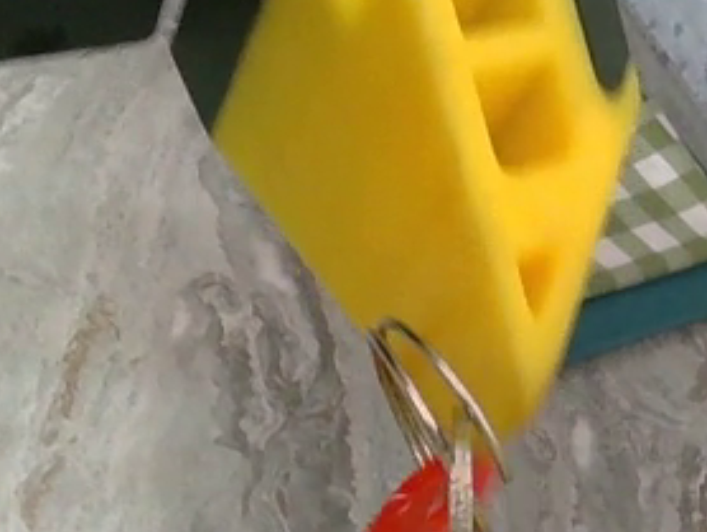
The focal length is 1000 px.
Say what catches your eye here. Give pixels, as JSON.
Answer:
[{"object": "keyring", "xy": [438, 380]}]

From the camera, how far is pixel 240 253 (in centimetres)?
55.0

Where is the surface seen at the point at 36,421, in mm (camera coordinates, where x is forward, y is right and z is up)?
(455, -139, -68)

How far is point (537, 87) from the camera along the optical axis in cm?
9.8

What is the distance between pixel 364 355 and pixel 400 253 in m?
0.431

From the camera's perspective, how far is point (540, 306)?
9.2 centimetres

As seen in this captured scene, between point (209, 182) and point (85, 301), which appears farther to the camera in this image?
point (209, 182)

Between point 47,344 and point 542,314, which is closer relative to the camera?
point 542,314

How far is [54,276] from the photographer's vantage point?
505 millimetres

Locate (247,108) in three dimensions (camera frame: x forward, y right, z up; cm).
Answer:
(12.6, -1.3, 2.0)

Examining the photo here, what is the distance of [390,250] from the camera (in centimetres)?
10.4

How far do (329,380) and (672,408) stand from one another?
21.0 centimetres

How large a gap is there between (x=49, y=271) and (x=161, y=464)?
0.118 m

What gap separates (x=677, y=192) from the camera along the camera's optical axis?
68.6 centimetres

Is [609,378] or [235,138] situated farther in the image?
[609,378]

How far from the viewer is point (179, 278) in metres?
0.527

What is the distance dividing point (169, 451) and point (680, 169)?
0.427m

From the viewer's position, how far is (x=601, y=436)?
1.789 ft
